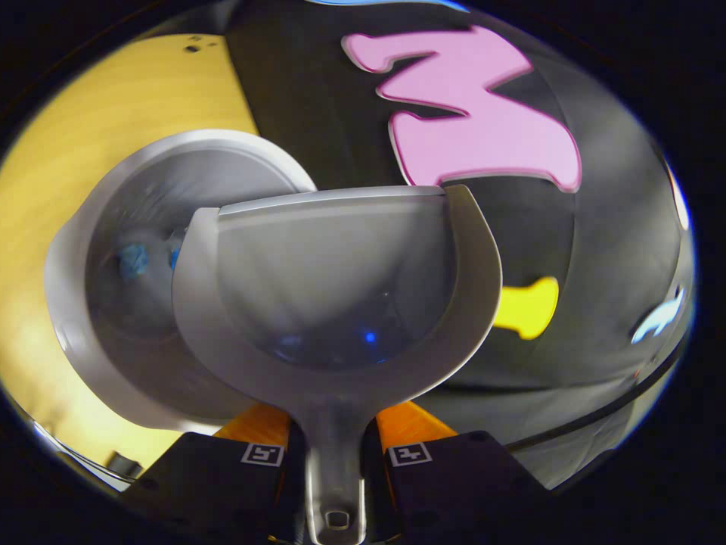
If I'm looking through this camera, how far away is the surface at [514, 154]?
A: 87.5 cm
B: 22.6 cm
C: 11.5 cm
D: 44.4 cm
B
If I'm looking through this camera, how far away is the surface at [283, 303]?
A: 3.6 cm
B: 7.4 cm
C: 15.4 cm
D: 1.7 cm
C
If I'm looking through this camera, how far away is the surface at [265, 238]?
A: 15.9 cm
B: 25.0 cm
A
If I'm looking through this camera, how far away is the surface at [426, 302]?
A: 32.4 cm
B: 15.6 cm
B
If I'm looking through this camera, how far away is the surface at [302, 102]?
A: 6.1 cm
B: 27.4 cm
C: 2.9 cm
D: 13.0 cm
B
